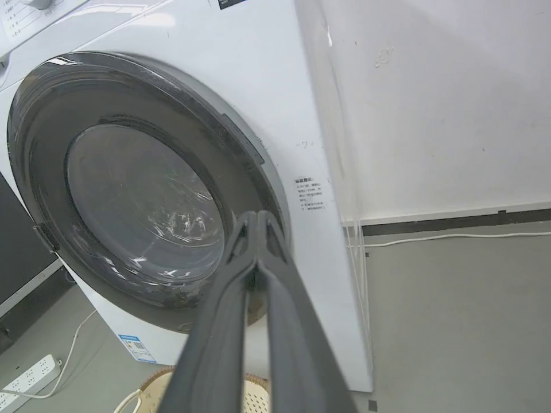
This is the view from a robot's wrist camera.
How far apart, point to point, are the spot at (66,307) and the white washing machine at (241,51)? 1.325 metres
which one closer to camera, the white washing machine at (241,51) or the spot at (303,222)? the white washing machine at (241,51)
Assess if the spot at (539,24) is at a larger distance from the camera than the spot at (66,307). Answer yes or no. no
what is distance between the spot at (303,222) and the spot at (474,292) 0.586 metres
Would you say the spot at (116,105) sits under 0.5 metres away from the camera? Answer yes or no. yes
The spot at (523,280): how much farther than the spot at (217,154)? 0.388 metres
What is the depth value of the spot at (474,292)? 0.715 metres
